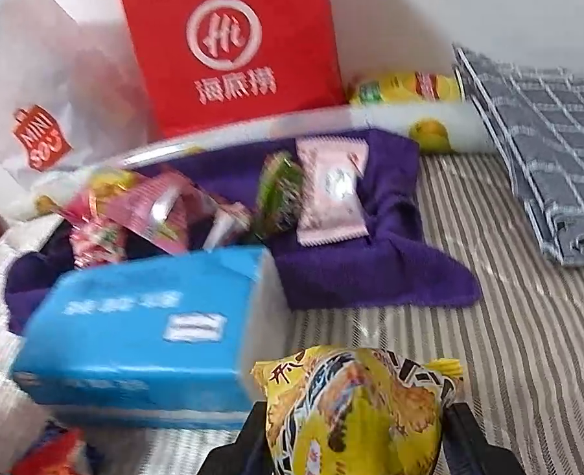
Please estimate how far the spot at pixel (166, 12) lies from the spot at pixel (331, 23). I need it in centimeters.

Looks like 18.4cm.

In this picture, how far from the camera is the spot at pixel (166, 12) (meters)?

Its depth is about 0.388m.

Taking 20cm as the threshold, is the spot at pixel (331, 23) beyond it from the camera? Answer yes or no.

Yes.

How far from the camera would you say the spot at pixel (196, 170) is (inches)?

Close to 16.7in.

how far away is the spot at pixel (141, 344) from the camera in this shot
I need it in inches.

6.8in, roughly.

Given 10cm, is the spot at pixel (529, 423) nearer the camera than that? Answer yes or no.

No.

